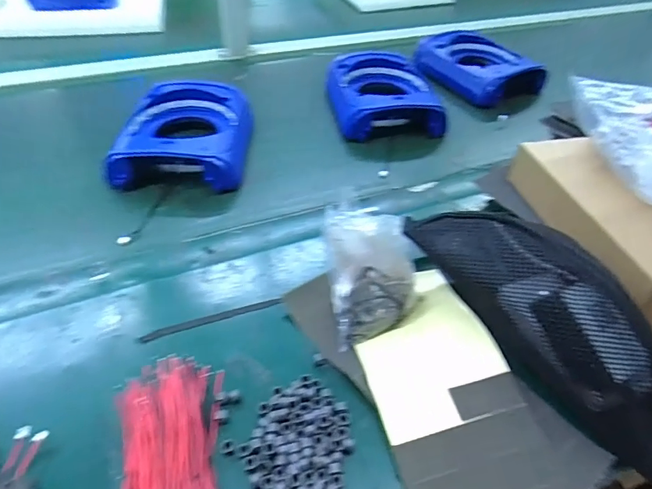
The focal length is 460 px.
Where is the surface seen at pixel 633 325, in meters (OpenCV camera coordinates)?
(0.246, 0.065, 0.356)

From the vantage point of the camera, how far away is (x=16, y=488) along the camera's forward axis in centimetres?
33.4

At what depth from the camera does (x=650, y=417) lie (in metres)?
0.337

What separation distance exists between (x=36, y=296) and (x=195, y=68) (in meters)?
0.564

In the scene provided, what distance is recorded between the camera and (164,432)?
0.357 metres

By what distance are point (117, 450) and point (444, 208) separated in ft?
1.379

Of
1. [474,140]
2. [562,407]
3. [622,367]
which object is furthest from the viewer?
[474,140]

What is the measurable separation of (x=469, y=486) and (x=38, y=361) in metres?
0.412

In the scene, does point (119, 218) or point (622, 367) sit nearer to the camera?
point (622, 367)

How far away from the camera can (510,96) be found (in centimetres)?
78.5

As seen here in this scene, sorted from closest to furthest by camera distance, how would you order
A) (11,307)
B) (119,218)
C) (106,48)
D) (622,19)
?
(11,307), (119,218), (106,48), (622,19)

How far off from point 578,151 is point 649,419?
0.940 feet

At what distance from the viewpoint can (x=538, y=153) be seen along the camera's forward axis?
507mm

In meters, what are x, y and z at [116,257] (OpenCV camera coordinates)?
(-0.235, 0.015, 0.521)

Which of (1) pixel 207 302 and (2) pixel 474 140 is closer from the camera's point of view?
(1) pixel 207 302

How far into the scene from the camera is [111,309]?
0.464 metres

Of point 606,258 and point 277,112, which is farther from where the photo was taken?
point 277,112

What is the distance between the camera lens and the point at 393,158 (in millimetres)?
682

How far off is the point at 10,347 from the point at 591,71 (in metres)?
1.444

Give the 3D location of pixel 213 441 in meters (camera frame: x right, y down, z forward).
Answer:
(-0.089, 0.157, 0.366)

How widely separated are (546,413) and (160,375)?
0.329 metres

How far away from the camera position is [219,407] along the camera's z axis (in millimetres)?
387

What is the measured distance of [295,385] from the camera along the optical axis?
398 millimetres
